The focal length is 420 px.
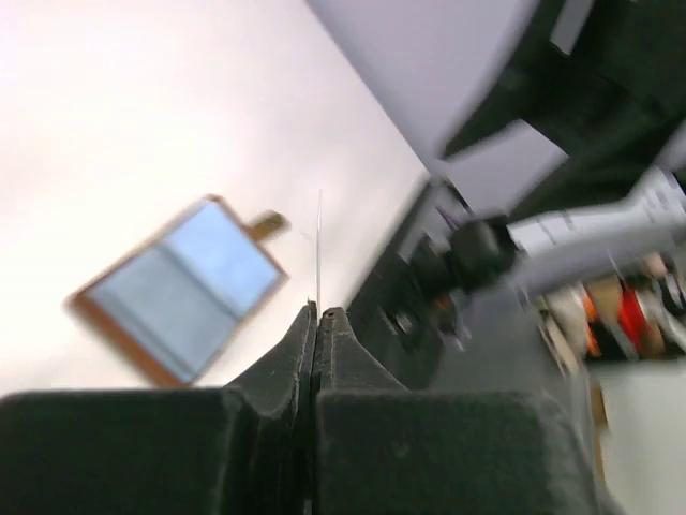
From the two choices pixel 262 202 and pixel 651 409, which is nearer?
pixel 262 202

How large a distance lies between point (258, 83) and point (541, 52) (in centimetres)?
38.2

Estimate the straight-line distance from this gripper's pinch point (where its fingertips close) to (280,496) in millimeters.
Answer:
91

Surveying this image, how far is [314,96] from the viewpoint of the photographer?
2.004ft

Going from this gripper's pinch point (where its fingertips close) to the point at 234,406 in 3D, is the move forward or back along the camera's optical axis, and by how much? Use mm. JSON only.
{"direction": "back", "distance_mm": 110}

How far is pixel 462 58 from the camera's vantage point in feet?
2.27

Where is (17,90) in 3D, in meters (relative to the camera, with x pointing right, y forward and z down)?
(-0.247, 0.313, -0.129)

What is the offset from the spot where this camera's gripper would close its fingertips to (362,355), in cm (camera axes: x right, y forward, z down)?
(1.0, -5.3, 0.3)

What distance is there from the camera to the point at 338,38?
2.433ft

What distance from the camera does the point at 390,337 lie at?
0.51 metres

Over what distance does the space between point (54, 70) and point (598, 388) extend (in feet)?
10.39

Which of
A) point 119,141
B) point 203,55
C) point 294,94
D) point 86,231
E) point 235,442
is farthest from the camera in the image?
point 294,94

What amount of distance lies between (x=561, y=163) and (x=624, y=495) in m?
2.67

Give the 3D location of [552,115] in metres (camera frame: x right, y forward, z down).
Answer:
(0.129, 0.259, -0.092)

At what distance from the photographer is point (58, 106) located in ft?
1.08

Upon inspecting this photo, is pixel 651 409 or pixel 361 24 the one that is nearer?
pixel 361 24

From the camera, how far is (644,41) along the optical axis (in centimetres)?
20.3

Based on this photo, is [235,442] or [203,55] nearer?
[235,442]

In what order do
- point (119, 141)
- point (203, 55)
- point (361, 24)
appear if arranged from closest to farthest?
1. point (119, 141)
2. point (203, 55)
3. point (361, 24)

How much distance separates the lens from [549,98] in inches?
10.13

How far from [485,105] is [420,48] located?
1.748 ft

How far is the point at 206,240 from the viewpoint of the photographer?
0.36 m

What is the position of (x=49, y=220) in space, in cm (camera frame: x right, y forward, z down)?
(-20.9, 29.3, -3.0)

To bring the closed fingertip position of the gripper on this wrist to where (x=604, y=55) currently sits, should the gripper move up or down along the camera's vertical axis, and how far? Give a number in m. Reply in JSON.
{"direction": "up", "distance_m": 0.129}

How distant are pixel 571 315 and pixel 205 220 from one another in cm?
81.2

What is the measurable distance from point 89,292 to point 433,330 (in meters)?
0.43

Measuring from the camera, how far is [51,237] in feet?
0.95
